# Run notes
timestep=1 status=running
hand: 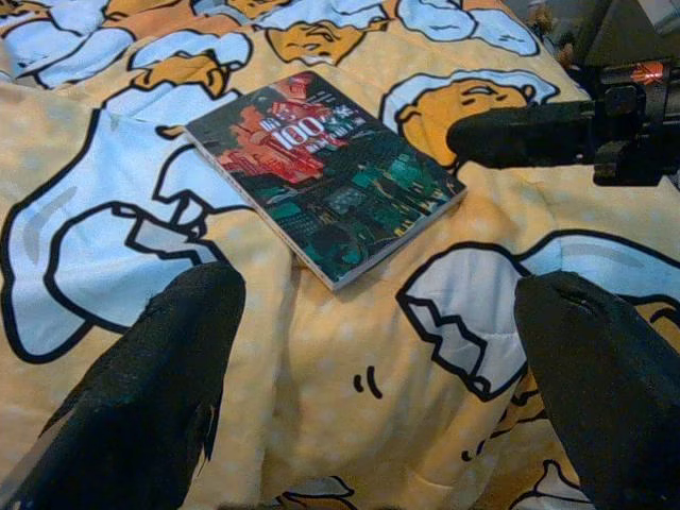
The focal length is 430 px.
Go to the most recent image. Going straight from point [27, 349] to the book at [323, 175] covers 0.231 m.
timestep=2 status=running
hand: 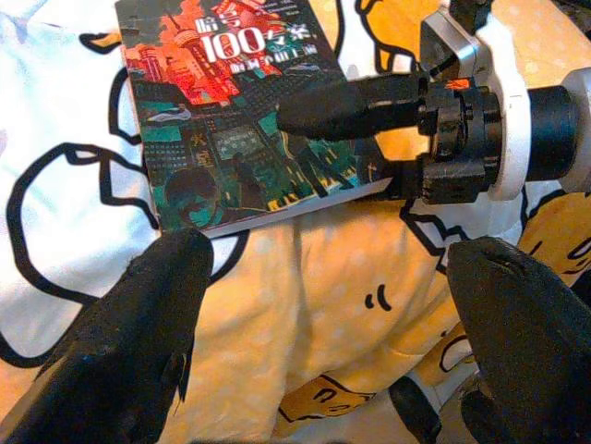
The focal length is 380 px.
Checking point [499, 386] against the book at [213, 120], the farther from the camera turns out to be the book at [213, 120].
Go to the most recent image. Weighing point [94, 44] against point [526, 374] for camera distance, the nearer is point [526, 374].
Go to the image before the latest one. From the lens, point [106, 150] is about 0.350 m away.
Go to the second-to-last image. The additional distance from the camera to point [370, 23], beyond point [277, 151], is 0.197 m.
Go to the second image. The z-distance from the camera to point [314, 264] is 0.252 m.
